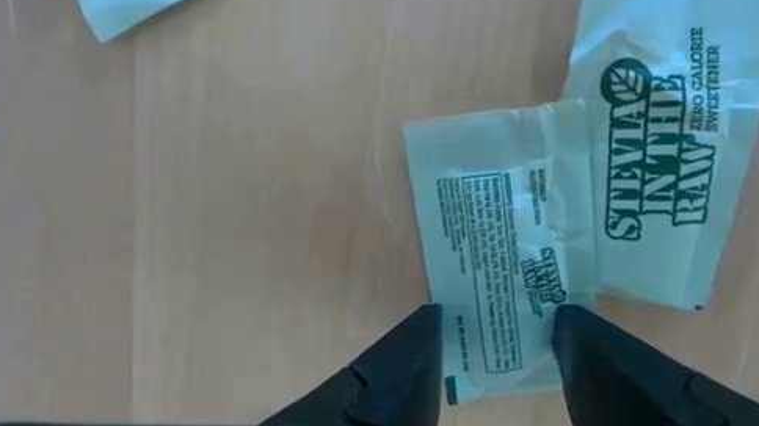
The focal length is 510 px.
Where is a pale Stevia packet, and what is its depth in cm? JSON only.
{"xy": [679, 22], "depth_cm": 7.9}
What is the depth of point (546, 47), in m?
0.08
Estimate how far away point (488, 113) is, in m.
0.09
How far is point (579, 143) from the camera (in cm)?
8.5
